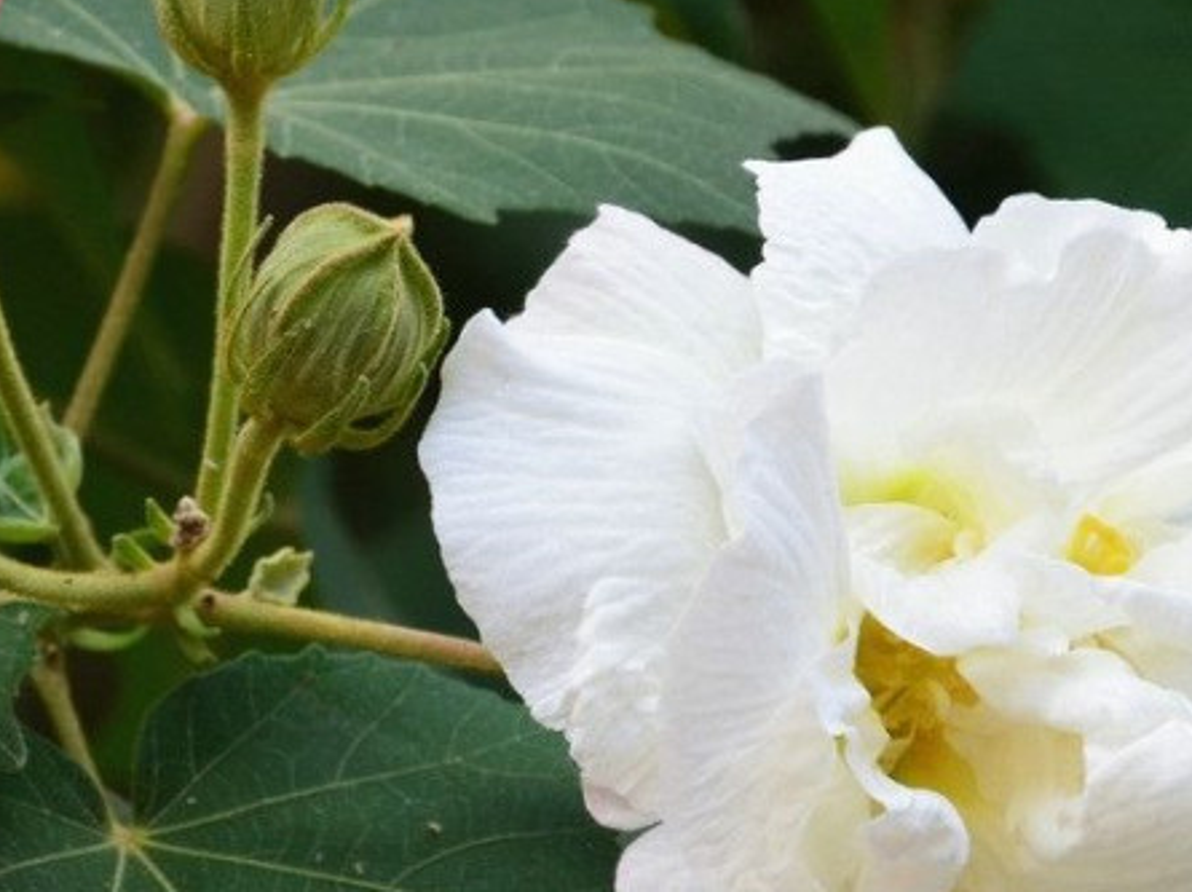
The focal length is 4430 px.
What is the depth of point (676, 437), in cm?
43.7
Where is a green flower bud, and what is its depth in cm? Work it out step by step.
Location: (338, 330)
Edge pixels: (309, 451), (368, 212)
Apparent size = √((368 − 309)² + (451 − 212)²) = 246 px
Physical size ≈ 2.5 cm
Depth = focal length × physical size ÷ apparent size = 4430 × 2.5 ÷ 246 = 45.0 cm
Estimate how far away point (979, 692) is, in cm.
43.4
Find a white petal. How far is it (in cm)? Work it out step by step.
Location: (577, 523)
Edge pixels: (545, 341), (620, 818)
Apparent size = √((620 − 545)² + (818 − 341)²) = 483 px
Physical size ≈ 4.7 cm
Depth = focal length × physical size ÷ apparent size = 4430 × 4.7 ÷ 483 = 43.1 cm
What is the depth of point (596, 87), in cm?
56.7
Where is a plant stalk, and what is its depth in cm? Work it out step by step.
Location: (234, 282)
Edge pixels: (212, 512), (250, 95)
Apparent size = √((250 − 212)² + (512 − 95)²) = 419 px
Physical size ≈ 4.5 cm
Depth = focal length × physical size ÷ apparent size = 4430 × 4.5 ÷ 419 = 47.6 cm
